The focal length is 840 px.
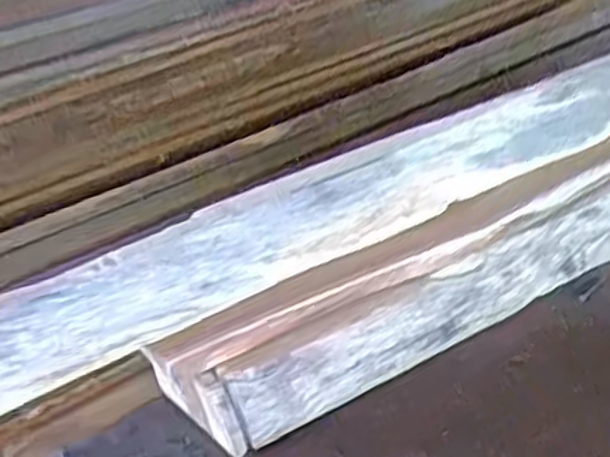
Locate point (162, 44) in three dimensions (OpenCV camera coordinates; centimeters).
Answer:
(-25.5, -33.0, 152.7)

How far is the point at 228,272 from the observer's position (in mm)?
422

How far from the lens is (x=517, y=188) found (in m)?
0.49

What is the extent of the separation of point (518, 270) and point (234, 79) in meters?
1.08

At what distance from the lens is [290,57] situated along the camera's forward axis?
4.960 ft

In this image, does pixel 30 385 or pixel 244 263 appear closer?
pixel 30 385

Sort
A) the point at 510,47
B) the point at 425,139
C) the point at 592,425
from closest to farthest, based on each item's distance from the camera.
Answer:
1. the point at 592,425
2. the point at 425,139
3. the point at 510,47

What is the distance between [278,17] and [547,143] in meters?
1.12

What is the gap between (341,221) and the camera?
1.463ft

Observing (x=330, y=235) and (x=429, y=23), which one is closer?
(x=330, y=235)

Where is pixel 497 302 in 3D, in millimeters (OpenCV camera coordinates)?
(107, 41, 459)

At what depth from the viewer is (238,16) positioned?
1513 millimetres

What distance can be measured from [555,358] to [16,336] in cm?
25.8

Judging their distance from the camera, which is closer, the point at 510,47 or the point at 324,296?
the point at 324,296

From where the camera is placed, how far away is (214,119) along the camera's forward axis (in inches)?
60.10

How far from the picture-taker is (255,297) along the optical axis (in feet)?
1.39

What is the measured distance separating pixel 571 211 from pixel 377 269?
13.1 cm

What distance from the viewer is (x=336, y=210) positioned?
0.45 m

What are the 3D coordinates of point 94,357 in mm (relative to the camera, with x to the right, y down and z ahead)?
(-95, 58, 391)

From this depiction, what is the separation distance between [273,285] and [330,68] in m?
1.17

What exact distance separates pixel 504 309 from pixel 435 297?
0.05 m

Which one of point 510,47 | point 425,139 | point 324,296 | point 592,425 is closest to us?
point 592,425

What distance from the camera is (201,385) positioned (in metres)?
0.40
